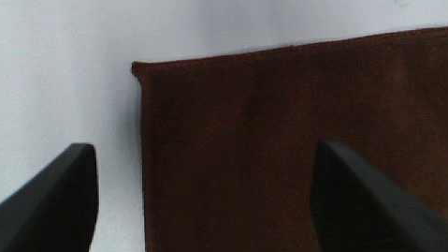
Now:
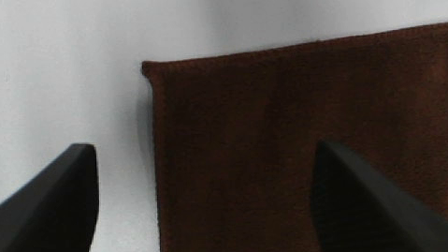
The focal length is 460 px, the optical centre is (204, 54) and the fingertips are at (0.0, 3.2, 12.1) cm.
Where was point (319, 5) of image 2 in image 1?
[294, 13]
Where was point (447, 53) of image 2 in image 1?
[405, 59]
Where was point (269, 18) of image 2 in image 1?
[249, 24]
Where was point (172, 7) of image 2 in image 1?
[162, 12]
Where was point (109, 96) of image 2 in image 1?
[102, 95]
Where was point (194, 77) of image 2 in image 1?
[179, 77]
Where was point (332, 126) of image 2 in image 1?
[304, 123]
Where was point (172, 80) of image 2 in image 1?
[159, 79]
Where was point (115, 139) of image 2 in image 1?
[106, 134]
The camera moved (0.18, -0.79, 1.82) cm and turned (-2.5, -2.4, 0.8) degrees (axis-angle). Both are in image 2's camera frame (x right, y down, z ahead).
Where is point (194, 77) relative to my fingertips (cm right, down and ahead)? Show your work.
In image 1: (179, 77)
Lens distortion: small
With the camera's turn undone = (179, 77) rotated by (2.5, 2.4, -0.8) degrees = (198, 57)
Parallax in y = 57 − 77 = -20 px
Pixels from centre = 57 − 54 = 3 px
Depth = (focal length × move down − pixels from centre × move ahead) ÷ parallax = (460 × (-0.79) − 3 × 1.82) ÷ (-20) = (-363.4 − 5.46) ÷ (-20) = -368.86 ÷ (-20) = 18.4 cm
Right of the camera = (x − centre x) × depth ÷ focal length = (194 − 204) × 18.4 ÷ 460 = -0.4 cm
Down from the camera = (y − centre y) × depth ÷ focal length = (77 − 54) × 18.4 ÷ 460 = 0.9 cm
Offset = (right, down, depth) − fingertips = (-0.4, 0.9, 18.4) − (0.0, 3.2, 12.1) = (-0.4, -2.3, 6.3) cm
Would the fingertips close on that exact spot? no
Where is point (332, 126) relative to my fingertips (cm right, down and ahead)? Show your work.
In image 1: (304, 123)
Lens distortion: small
With the camera's turn undone = (304, 123) rotated by (2.5, 2.4, -0.8) degrees = (325, 102)
Parallax in y = 102 − 126 = -24 px
Pixels from centre = 102 − 54 = 48 px
Depth = (focal length × move down − pixels from centre × move ahead) ÷ parallax = (460 × (-0.79) − 48 × 1.82) ÷ (-24) = (-363.4 − 87.36) ÷ (-24) = -450.76 ÷ (-24) = 18.8 cm
Right of the camera = (x − centre x) × depth ÷ focal length = (332 − 204) × 18.8 ÷ 460 = 5.2 cm
Down from the camera = (y − centre y) × depth ÷ focal length = (126 − 54) × 18.8 ÷ 460 = 2.9 cm
Offset = (right, down, depth) − fingertips = (5.2, 2.9, 18.8) − (0.0, 3.2, 12.1) = (5.2, -0.3, 6.7) cm
Would the fingertips close on that exact spot? no
